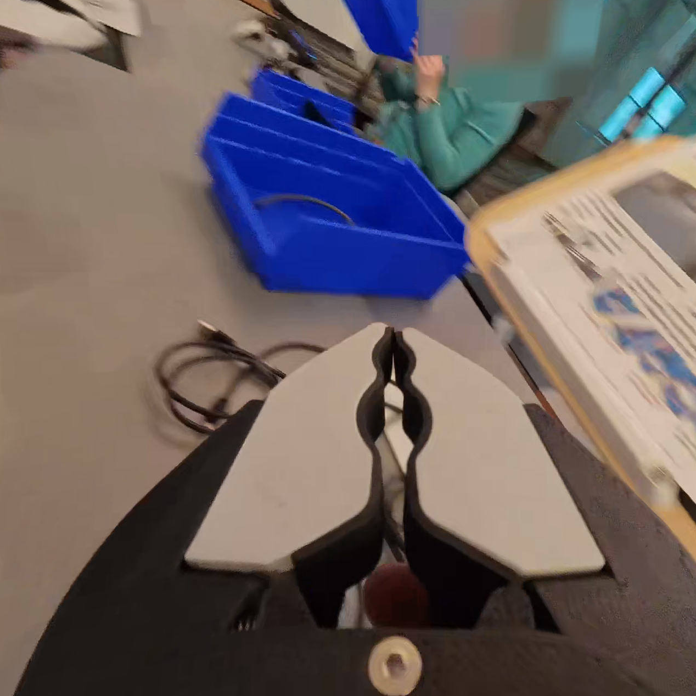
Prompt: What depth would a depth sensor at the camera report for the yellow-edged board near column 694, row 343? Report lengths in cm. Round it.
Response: ~29 cm

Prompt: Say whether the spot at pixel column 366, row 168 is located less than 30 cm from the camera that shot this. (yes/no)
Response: no

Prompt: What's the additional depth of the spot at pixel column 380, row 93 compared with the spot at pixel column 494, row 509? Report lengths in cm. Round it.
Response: ~169 cm

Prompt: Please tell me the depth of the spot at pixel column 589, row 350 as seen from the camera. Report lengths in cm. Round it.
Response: ~31 cm

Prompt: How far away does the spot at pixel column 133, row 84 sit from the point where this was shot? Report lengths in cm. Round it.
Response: ~63 cm

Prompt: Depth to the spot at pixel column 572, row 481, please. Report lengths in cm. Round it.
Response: ~7 cm

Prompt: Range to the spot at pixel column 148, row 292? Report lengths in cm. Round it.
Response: ~40 cm

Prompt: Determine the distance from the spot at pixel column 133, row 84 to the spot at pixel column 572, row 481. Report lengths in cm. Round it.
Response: ~74 cm

